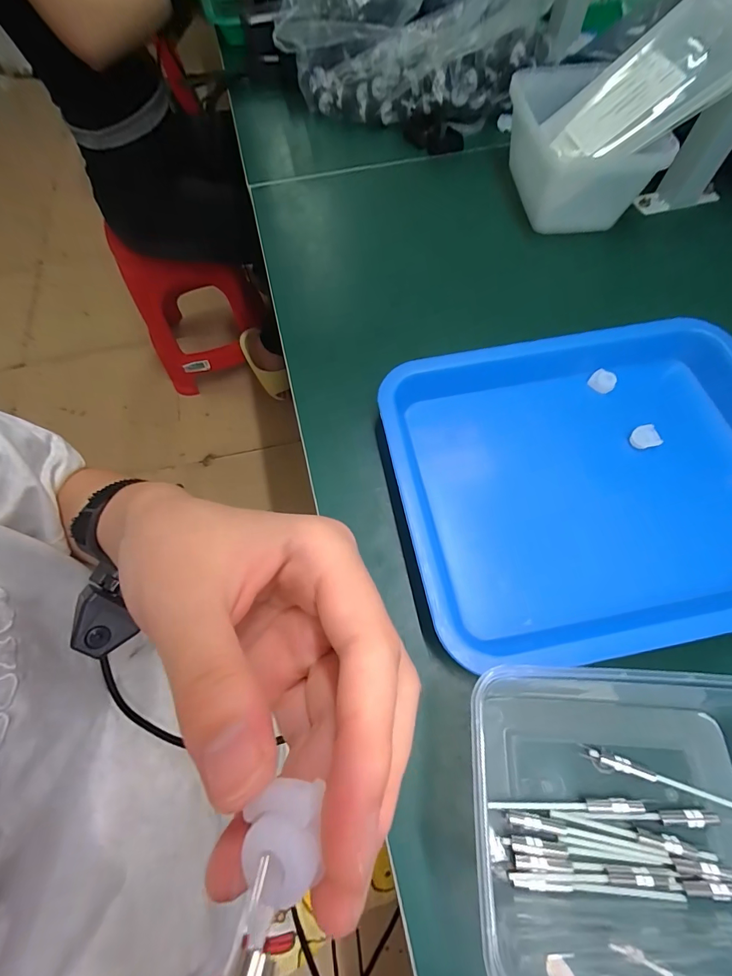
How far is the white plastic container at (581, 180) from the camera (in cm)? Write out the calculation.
Edges: (594, 62), (594, 232)
Actual span: about 17.7 cm
Apparent span = 232 - 62 = 170 px
Focal length: about 390 px
Depth = focal length * actual span / apparent span = 390 * 17.7 / 170 = 40.6 cm
